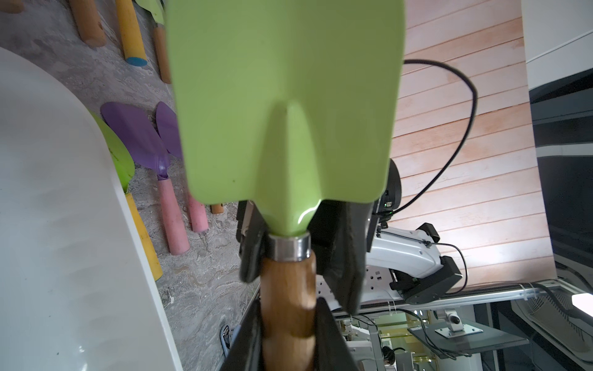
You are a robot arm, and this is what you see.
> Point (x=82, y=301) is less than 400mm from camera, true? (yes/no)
Yes.
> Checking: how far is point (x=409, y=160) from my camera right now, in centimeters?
Estimated at 71.7cm.
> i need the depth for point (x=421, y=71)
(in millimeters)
Close to 672mm.
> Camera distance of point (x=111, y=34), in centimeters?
That's 27.1cm.
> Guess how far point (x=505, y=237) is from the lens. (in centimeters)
69.0cm.
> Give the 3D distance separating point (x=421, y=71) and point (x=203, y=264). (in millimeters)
Straight line: 810mm.
